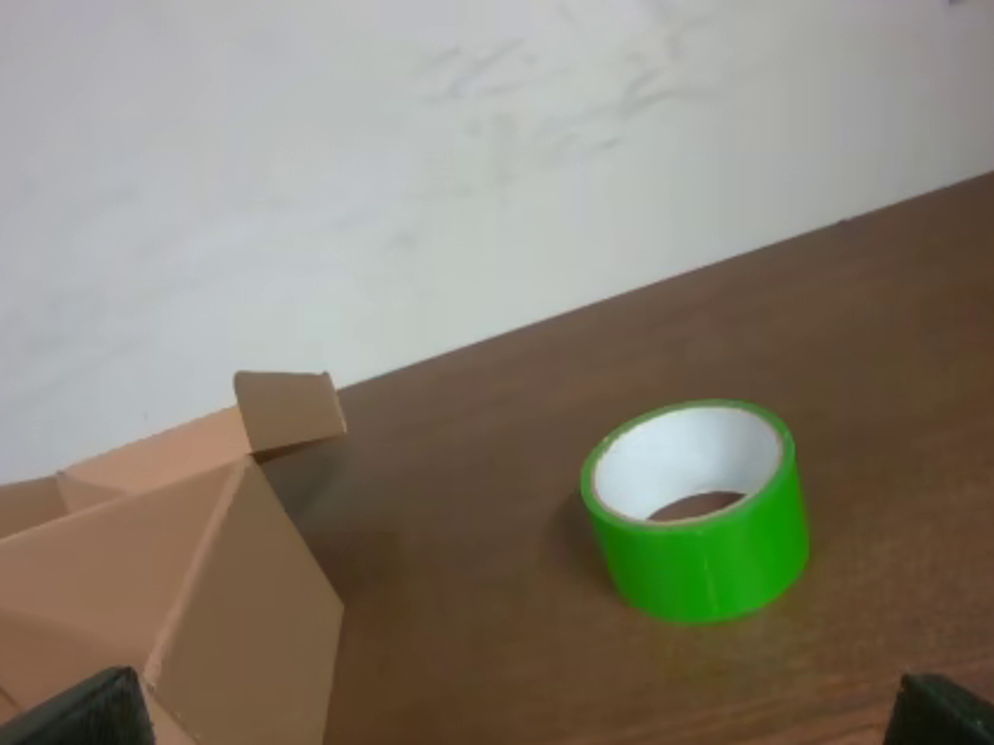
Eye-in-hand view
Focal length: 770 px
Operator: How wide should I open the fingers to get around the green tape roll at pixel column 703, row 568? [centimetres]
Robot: 8.0 centimetres
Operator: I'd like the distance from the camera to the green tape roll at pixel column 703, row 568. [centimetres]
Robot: 29.5 centimetres
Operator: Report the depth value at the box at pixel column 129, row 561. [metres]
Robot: 0.362 metres
